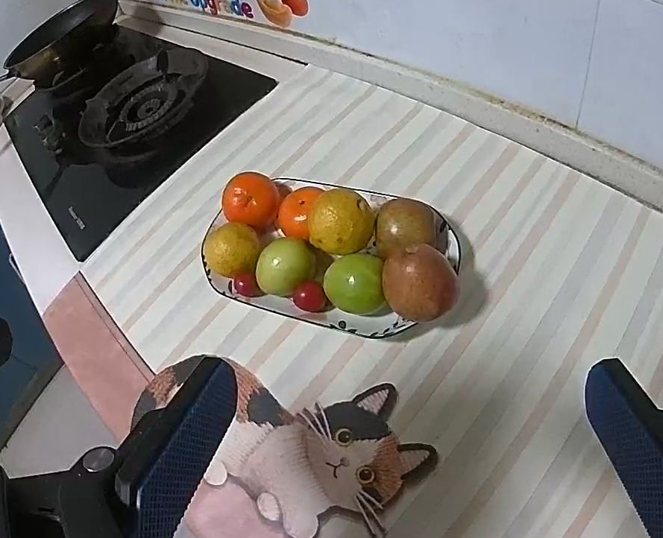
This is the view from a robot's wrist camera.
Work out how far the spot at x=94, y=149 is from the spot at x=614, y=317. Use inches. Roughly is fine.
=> 31 in
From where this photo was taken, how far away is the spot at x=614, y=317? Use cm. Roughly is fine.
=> 37 cm
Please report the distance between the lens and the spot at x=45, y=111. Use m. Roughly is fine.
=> 0.85 m
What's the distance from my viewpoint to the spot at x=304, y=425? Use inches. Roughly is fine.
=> 16 in
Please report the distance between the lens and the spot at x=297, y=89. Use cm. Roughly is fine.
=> 65 cm
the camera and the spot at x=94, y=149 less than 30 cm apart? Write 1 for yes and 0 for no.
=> 0
